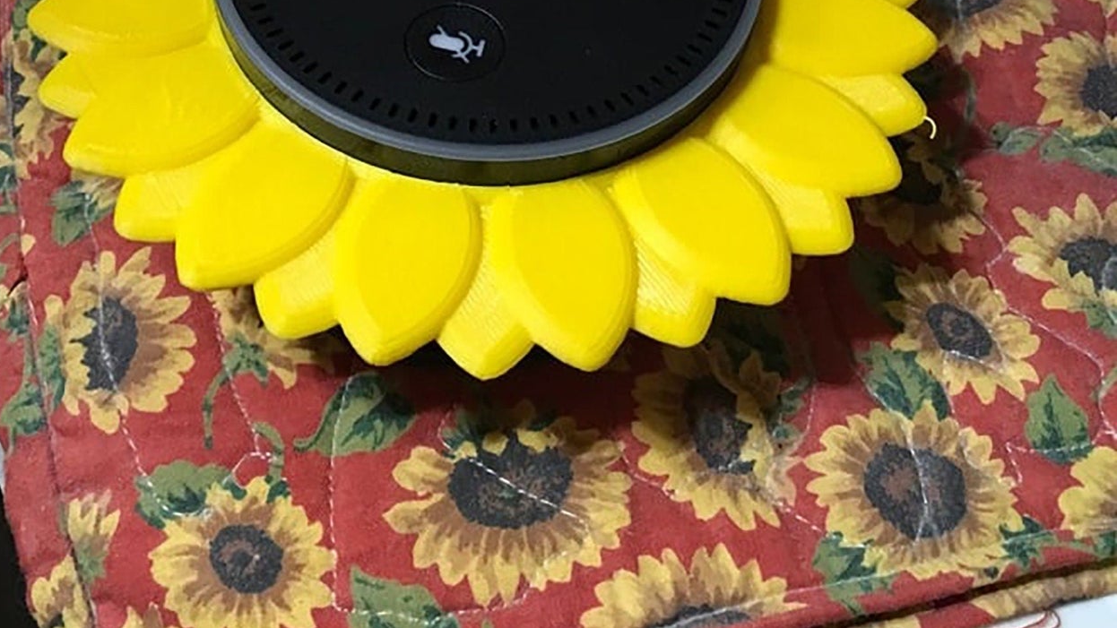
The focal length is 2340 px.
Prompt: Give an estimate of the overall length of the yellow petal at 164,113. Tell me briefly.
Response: My estimate is 0.030 m.

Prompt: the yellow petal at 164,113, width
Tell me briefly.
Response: Probably around 0.017 m.

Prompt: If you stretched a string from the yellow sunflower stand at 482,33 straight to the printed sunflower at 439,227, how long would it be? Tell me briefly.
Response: The distance is about 0.033 m.

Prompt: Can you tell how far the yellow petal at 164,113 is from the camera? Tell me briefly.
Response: 0.354 m.

